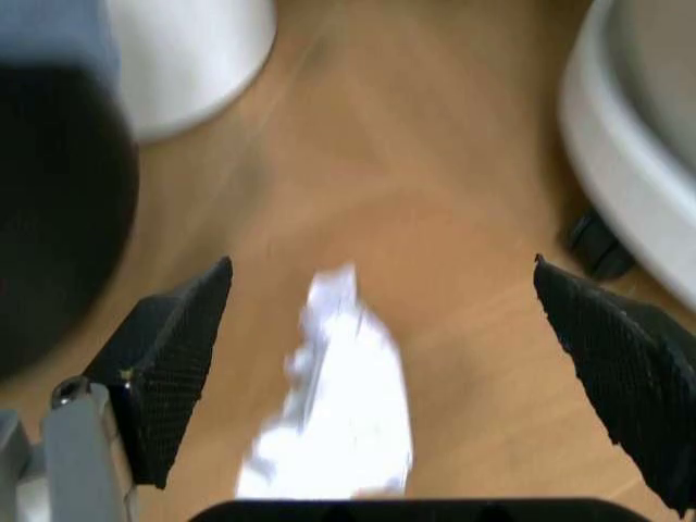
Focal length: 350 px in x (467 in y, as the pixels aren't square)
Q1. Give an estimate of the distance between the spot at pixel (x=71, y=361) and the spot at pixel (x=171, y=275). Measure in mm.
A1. approx. 111 millimetres

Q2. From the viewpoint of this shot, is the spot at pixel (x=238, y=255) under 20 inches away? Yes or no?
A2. yes

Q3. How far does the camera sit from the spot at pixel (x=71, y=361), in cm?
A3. approx. 34 centimetres

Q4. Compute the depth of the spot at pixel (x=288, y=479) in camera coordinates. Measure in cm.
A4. approx. 24 centimetres

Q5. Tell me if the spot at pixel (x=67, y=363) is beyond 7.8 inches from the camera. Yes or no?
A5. yes

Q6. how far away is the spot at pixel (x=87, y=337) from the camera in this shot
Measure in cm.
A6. approx. 36 centimetres

